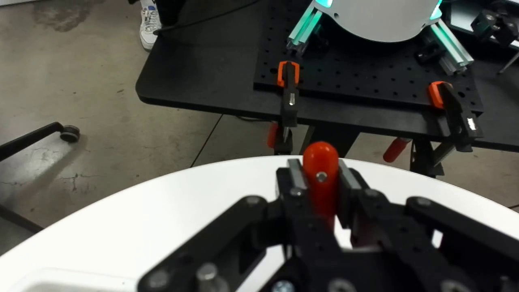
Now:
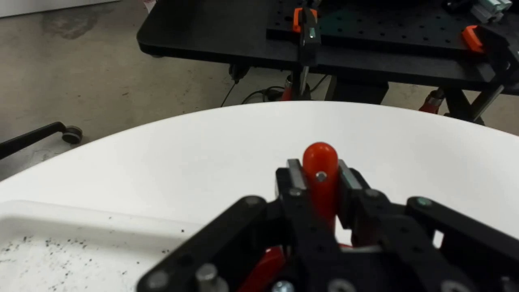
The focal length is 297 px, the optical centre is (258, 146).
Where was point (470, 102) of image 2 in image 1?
[433, 148]
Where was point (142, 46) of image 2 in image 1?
[141, 98]
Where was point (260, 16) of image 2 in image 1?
[249, 64]
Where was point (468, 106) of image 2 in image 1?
[431, 151]
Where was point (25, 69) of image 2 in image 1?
[19, 64]
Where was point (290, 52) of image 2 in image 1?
[275, 105]
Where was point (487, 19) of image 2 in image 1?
[453, 72]
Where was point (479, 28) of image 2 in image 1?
[442, 84]
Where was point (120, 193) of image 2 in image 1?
[128, 249]
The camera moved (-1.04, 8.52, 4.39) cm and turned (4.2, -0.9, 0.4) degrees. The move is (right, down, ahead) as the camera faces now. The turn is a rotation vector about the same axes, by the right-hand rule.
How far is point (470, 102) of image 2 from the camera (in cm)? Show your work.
Match in image 1: (433, 148)
Lens distortion: small
Without the rotation = (433, 148) rotated by (-4.2, 0.9, -0.4) degrees = (440, 169)
Parallax in y = 169 - 102 = 67 px
Pixels from centre = 169 - 146 = 23 px
Depth = (focal length × move down - pixels from centre × move ahead) / parallax = (297 × 8.52 - 23 × 4.39) / 67 = (2530.44 - 100.97) / 67 = 2429.47 / 67 = 36.3 cm
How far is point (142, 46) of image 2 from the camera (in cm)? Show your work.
Match in image 1: (141, 98)
Lens distortion: small
Without the rotation = (141, 98) rotated by (-4.2, 0.9, -0.4) degrees = (147, 121)
Parallax in y = 121 - 46 = 75 px
Pixels from centre = 121 - 146 = -25 px
Depth = (focal length × move down - pixels from centre × move ahead) / parallax = (297 × 8.52 - (-25) × 4.39) / 75 = (2530.44 - (-109.75)) / 75 = 2640.19 / 75 = 35.2 cm
